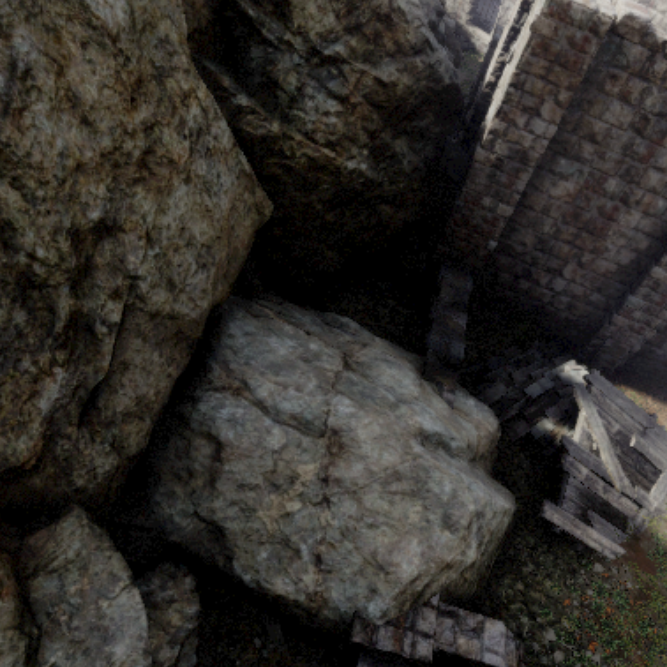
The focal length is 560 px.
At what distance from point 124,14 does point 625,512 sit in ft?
40.8

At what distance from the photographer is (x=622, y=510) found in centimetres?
1136

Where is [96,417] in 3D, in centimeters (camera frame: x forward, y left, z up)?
(809, 314, -120)

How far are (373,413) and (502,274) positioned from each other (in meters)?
7.08

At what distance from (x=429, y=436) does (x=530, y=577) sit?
3469 mm

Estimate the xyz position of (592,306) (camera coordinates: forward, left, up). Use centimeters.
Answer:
(1477, -704, 72)

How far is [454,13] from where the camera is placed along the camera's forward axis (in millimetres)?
35128

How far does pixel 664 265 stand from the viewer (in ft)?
42.7

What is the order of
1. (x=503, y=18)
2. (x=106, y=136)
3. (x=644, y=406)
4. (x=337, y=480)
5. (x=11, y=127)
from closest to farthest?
1. (x=11, y=127)
2. (x=106, y=136)
3. (x=337, y=480)
4. (x=644, y=406)
5. (x=503, y=18)

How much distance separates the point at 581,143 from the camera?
12292 millimetres

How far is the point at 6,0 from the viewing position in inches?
281

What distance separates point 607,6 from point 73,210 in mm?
9955

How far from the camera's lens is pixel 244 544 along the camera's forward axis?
859cm

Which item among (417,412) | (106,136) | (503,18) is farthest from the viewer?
(503,18)

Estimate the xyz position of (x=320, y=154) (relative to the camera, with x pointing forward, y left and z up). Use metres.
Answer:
(11.80, 0.16, 3.38)

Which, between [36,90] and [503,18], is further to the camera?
[503,18]

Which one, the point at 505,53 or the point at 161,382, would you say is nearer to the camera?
the point at 161,382

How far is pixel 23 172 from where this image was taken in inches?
280

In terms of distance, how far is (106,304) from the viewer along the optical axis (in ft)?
26.8

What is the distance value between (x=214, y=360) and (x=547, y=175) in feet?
27.9

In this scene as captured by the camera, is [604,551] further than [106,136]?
Yes

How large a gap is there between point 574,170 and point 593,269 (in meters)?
2.71

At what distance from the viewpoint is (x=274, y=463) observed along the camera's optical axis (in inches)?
359
